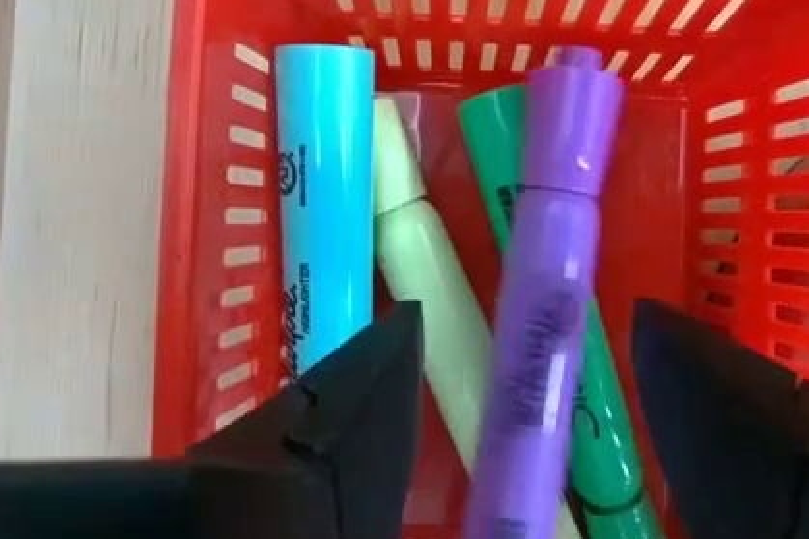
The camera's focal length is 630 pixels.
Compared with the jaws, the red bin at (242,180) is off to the left.
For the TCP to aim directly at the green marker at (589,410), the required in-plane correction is 1cm right and 3cm down.
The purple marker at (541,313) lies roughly 1cm from the fingertips.
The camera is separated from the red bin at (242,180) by 11cm.
